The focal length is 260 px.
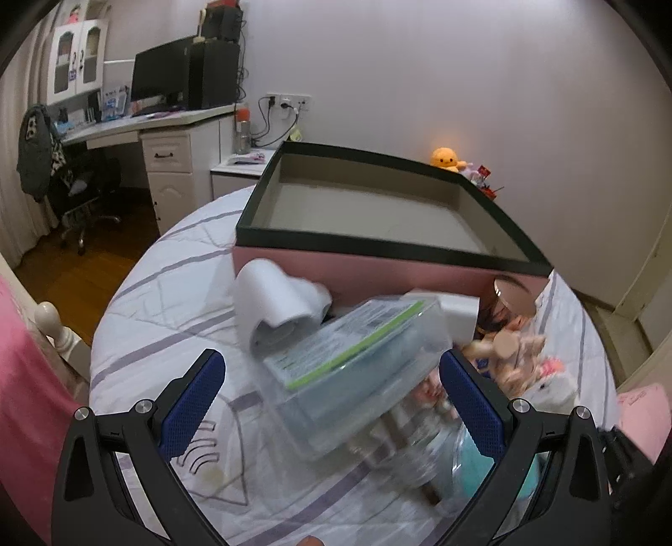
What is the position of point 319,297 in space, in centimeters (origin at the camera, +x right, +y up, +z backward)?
(-0.6, -1.2, -15.0)

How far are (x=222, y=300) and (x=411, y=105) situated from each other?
4.397ft

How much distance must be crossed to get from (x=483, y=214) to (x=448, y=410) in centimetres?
26.7

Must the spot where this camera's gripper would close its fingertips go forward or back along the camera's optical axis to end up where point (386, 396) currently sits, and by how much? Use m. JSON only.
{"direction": "back", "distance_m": 0.028}

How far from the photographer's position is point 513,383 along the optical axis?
0.108m

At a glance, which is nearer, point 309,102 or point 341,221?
point 341,221

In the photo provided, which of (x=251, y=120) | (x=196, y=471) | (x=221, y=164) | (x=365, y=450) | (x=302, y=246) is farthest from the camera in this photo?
(x=251, y=120)

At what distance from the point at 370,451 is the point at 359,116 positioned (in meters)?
1.384

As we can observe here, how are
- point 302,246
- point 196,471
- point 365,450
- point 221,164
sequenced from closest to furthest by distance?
1. point 196,471
2. point 365,450
3. point 302,246
4. point 221,164

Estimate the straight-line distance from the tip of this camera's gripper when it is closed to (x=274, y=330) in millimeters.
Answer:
30

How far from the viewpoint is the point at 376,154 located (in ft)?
1.077

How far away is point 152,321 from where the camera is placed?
144 mm

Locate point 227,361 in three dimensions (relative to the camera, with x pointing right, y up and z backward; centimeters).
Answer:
(-5.9, -5.0, -13.7)

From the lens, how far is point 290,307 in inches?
4.76

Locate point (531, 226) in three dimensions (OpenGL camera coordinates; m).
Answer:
(1.326, 0.328, -1.296)

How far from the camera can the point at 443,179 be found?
0.348 metres

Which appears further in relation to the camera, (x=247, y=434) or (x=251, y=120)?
(x=251, y=120)

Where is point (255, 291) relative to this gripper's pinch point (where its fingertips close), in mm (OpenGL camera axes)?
(-38, 27, 0)

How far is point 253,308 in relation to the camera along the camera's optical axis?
0.419 feet

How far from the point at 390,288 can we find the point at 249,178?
3.523 ft

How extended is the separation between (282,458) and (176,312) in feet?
0.385

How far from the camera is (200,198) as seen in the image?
3.500ft

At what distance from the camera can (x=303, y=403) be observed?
0.091m

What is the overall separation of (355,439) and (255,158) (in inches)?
48.55

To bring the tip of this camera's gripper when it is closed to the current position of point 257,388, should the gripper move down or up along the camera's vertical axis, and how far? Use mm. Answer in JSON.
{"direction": "down", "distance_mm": 27}

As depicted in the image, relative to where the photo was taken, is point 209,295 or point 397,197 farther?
point 397,197

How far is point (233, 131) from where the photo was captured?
1136 mm
